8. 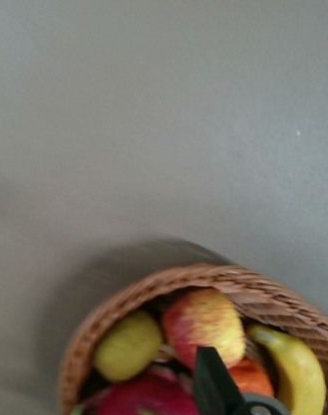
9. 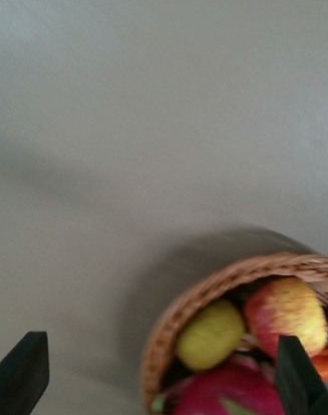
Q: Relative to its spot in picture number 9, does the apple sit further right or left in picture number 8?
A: Left
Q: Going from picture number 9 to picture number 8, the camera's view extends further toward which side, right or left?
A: Right
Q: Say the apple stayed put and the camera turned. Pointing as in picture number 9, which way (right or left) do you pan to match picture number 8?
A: Right
